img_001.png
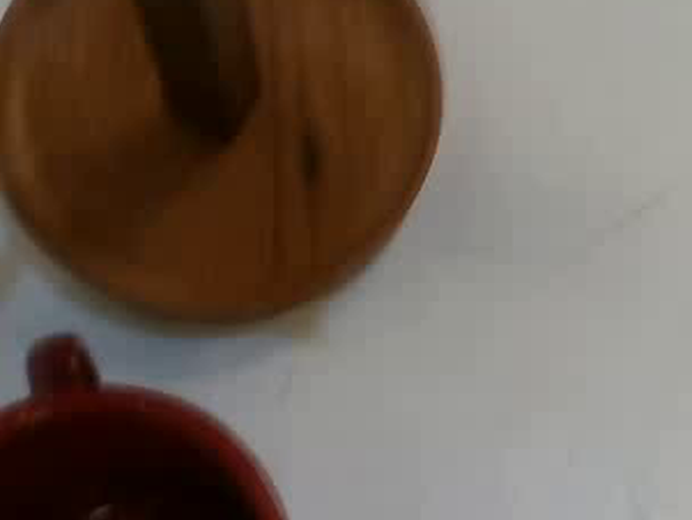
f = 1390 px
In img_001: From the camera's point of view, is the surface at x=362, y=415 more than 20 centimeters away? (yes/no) yes
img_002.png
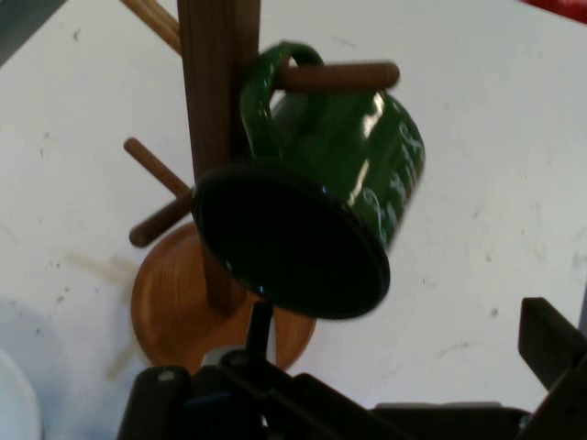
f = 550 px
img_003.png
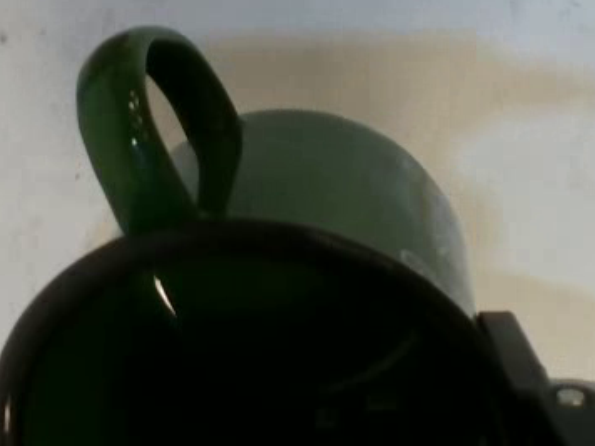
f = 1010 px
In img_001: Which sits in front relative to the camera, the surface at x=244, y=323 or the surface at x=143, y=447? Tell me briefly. That would be the surface at x=143, y=447.
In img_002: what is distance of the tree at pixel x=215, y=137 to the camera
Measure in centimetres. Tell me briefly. I'd say 25.1 centimeters.
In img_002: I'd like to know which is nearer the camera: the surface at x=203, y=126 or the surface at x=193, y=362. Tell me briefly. It looks like the surface at x=203, y=126 is nearer.
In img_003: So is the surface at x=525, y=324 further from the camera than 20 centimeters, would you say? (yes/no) yes
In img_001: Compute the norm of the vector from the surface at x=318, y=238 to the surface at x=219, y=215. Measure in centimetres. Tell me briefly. 3.2 centimeters
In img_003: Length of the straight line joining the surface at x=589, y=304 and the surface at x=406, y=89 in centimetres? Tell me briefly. Estimated: 8.2 centimeters.
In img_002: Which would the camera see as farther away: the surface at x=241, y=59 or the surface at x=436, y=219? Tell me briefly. The surface at x=436, y=219 is the more distant one.
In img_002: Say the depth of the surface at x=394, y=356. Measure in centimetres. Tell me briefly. I'd say 44.2 centimeters.
